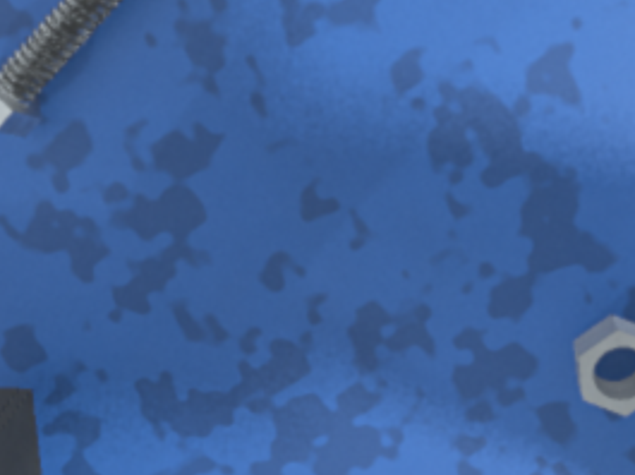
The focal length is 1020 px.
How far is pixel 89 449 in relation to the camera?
0.437 ft

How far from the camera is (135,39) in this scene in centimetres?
11.7

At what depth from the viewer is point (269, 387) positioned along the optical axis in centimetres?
12.8

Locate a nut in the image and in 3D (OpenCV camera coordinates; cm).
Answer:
(631, 387), at (3.8, 1.8, 12.0)

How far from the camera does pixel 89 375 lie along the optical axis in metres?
0.130

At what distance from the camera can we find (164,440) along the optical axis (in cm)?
13.2

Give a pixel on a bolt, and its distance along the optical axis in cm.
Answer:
(85, 5), 11.1 cm

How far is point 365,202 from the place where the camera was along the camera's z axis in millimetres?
120
